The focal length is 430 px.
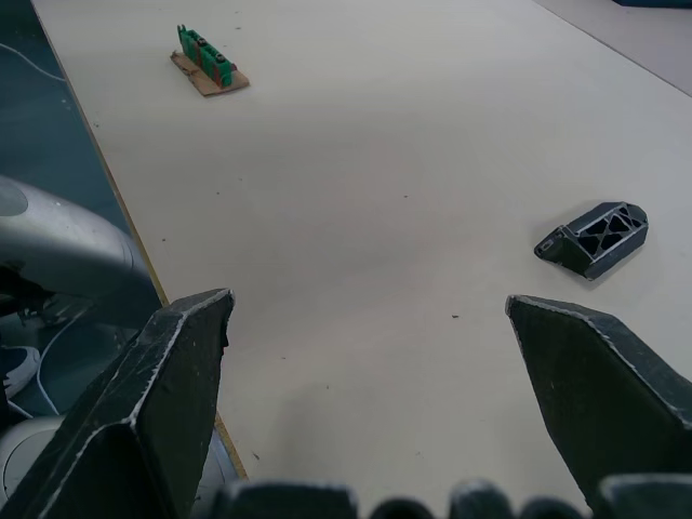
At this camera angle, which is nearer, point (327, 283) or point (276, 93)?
point (327, 283)

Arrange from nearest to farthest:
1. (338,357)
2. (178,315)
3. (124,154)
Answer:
(178,315), (338,357), (124,154)

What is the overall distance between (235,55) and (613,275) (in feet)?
0.797

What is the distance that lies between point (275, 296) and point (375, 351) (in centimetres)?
4.3

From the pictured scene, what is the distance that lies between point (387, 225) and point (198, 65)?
159 millimetres

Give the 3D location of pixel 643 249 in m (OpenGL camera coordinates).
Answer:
(0.137, 0.004, -0.195)

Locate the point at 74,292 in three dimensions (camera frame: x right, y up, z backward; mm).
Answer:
(-264, -34, -406)

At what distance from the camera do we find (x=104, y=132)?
0.687ft

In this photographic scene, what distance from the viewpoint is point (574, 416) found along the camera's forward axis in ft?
0.256

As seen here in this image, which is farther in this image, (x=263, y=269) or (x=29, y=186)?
(x=29, y=186)

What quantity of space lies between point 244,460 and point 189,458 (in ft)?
0.190

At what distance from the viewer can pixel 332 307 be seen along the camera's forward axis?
0.533 feet

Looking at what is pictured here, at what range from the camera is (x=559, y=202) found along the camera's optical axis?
0.209 metres

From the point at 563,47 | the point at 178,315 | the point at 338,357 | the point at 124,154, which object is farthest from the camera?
the point at 563,47

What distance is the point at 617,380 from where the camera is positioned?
67 millimetres

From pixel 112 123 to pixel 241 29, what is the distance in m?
0.121

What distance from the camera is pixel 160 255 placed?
0.553ft

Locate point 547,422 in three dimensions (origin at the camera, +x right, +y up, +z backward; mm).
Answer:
(42, -34, -88)

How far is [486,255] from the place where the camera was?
0.606ft

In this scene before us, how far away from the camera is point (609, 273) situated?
18.5 cm

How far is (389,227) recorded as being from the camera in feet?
0.625

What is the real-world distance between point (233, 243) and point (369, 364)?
0.075 m

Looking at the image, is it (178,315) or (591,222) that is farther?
(591,222)
